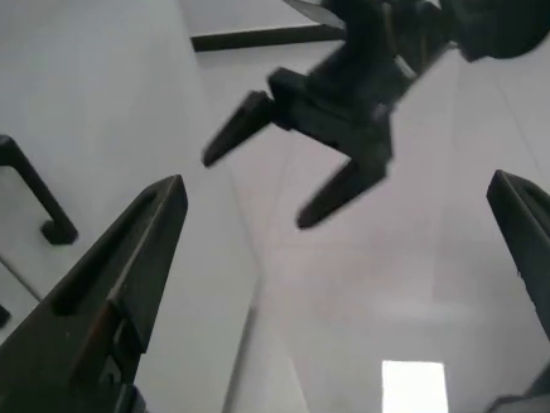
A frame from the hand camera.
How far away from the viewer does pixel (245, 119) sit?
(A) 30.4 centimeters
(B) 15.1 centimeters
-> A
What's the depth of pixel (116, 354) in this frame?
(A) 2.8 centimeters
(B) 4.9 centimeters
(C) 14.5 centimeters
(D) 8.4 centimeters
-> D
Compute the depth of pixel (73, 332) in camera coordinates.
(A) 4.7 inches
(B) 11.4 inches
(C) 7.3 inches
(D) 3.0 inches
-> D
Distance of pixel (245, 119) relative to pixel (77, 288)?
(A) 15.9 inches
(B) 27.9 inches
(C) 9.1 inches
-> C
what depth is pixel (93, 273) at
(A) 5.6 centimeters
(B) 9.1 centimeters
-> B
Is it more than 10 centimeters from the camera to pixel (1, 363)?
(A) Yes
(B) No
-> B
